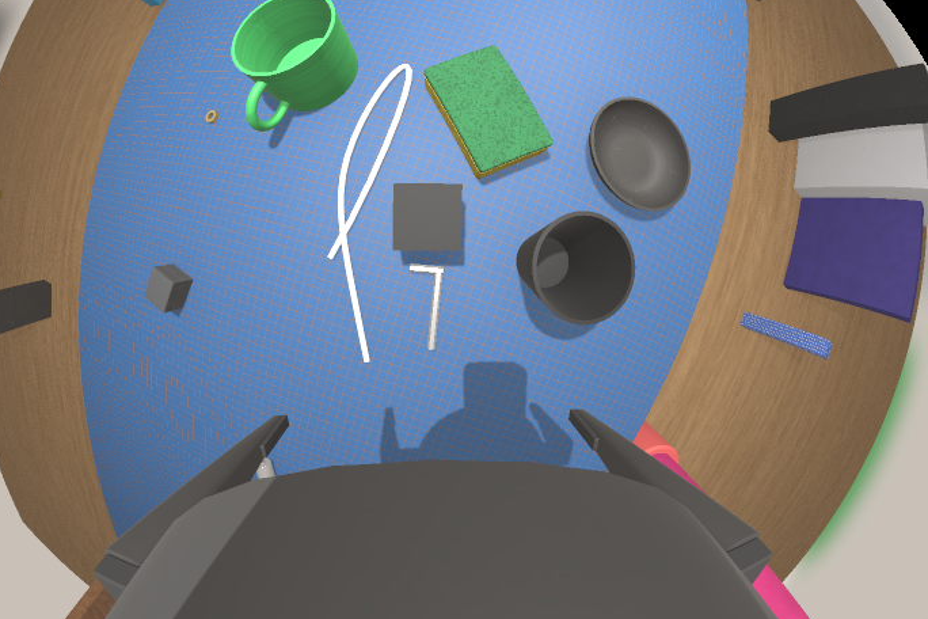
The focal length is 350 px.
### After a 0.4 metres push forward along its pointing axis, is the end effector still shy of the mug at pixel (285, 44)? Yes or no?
no

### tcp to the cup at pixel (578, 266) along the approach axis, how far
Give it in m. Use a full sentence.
The fingertips would draw even with the cup at pixel (578, 266) after a forward move of 0.186 metres.

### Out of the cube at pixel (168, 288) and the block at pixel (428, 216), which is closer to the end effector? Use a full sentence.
When the cube at pixel (168, 288) and the block at pixel (428, 216) are compared by distance to the fingertips, the closer is the block.

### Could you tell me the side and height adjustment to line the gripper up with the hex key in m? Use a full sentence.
To line the gripper up with the hex key, it should move 0.007 metres right and 0.012 metres up.

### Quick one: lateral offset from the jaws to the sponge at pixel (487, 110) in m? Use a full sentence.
For the fingers to line up with the sponge at pixel (487, 110), the hand should shift 0.050 metres right.

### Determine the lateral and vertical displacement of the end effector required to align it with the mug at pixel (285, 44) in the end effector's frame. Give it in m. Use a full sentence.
The sideways and vertical offset from the gripper's axis to the mug at pixel (285, 44) is 0.138 metres left and 0.276 metres up.

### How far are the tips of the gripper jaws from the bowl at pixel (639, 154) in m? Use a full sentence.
The bowl is located 0.335 metres from the end effector's fingertips.

